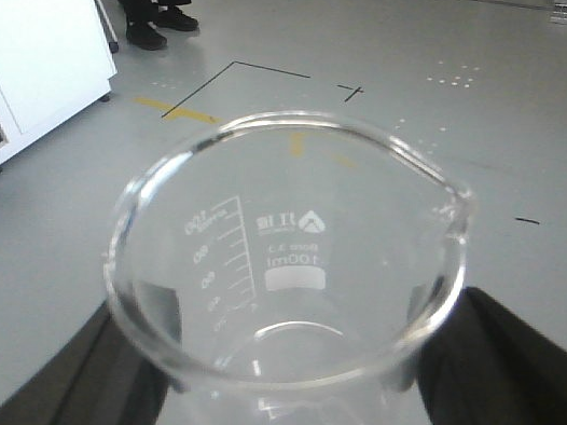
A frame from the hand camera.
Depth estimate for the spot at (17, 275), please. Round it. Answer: 1.6m, roughly.
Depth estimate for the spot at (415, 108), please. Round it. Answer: 2.1m, roughly.
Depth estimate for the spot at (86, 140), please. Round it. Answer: 2.1m, roughly.
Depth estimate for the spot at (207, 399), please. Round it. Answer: 0.1m, roughly.
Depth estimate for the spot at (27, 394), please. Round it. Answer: 0.1m, roughly.
